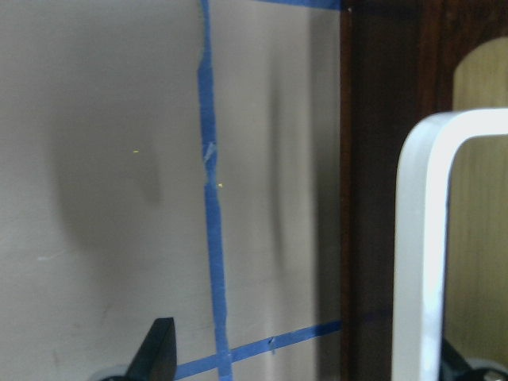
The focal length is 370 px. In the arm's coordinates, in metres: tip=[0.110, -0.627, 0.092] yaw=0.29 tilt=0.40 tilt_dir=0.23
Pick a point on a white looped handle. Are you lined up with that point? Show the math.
White looped handle: at (421, 238)
Where the gripper would land: (217, 259)
Gap right in the image ≈ 0.040 m
Gap up in the image ≈ 0.042 m
Image right, in the arm's axes = (cos(yaw), sin(yaw)) = (cos(0.29), sin(0.29)) = (0.958, 0.286)
Image up, in the arm's axes = (-sin(yaw), cos(yaw)) = (-0.286, 0.958)
Move = gap right × image right + gap up × image up = 0.040 × (0.958, 0.286) + 0.042 × (-0.286, 0.958) = (0.026, 0.052) m
New position = tip + move = (0.110, -0.627) + (0.026, 0.052) = (0.136, -0.575) m
Distance to move = √(0.026² + 0.052²) = 0.058 m
Lined up (within 0.02 m)? 0.058 ≥ 0.02, so no
